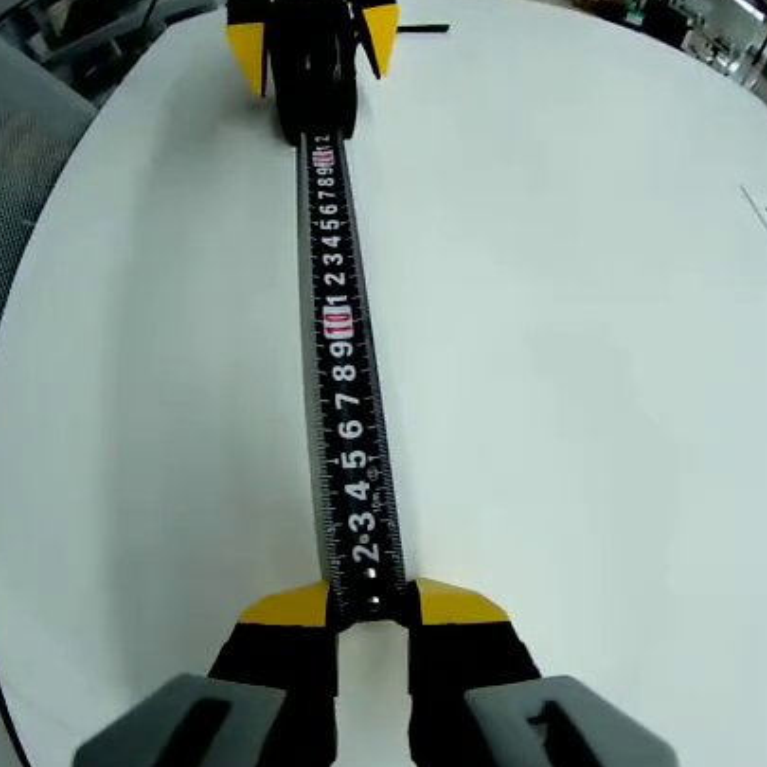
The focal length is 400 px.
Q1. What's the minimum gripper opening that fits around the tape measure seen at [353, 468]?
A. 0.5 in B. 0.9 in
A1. B. 0.9 in

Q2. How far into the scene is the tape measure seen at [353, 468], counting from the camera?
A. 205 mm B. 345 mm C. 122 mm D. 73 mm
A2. C. 122 mm

